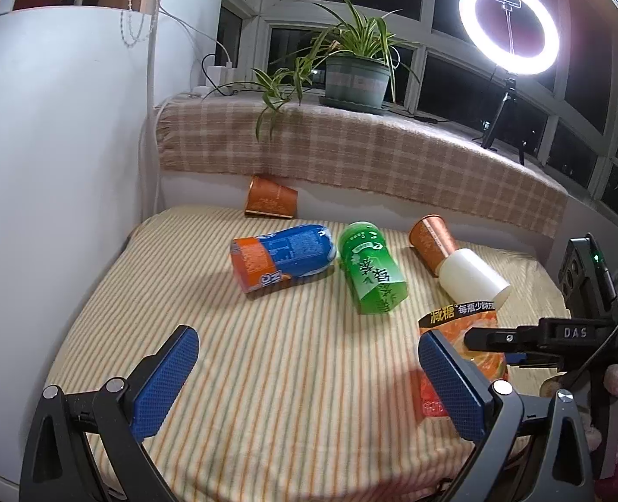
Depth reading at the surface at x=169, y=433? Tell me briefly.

6.6 inches from the camera.

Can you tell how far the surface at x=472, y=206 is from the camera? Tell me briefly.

Roughly 18.5 inches from the viewpoint.

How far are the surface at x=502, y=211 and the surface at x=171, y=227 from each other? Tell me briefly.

Best guess: 26.2 inches.

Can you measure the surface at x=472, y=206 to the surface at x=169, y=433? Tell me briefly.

Estimated: 23.7 inches.

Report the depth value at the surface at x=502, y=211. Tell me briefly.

About 18.4 inches.

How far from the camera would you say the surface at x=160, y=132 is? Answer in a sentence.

Its depth is about 16.4 inches.

